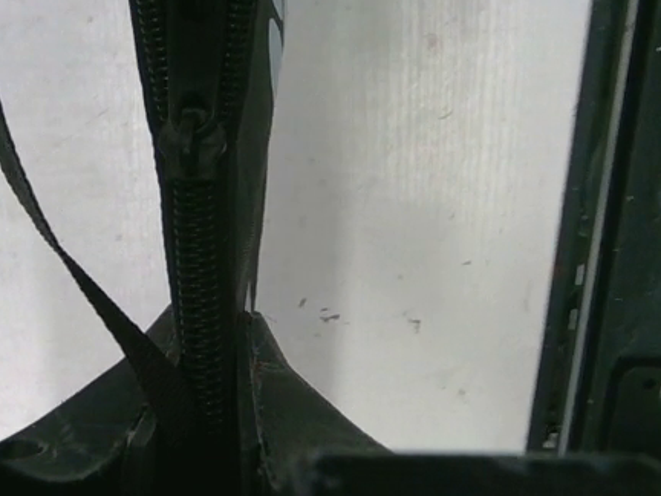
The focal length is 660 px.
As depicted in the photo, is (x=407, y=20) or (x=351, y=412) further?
(x=351, y=412)

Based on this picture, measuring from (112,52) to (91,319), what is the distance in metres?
0.13

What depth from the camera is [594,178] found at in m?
0.33

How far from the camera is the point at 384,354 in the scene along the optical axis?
351 mm

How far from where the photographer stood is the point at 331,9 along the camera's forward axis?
11.53 inches

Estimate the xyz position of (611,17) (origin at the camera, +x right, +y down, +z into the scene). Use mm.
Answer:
(121, -101, 308)

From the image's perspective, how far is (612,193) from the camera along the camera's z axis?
0.34 m

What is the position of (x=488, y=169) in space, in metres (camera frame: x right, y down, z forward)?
(0.073, -0.037, 0.324)

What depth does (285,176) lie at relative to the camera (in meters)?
0.32

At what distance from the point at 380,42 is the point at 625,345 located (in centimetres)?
20.0

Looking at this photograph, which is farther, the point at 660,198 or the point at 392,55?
the point at 660,198

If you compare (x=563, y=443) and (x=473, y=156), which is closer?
(x=473, y=156)

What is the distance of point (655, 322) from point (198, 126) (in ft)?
1.02

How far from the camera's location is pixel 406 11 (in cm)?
29.6

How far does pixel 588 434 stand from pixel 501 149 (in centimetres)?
16.7

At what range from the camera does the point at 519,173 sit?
0.33 m

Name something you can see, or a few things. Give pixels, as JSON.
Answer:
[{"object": "thin black strap", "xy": [6, 132]}]

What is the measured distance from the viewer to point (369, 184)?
32.0 centimetres
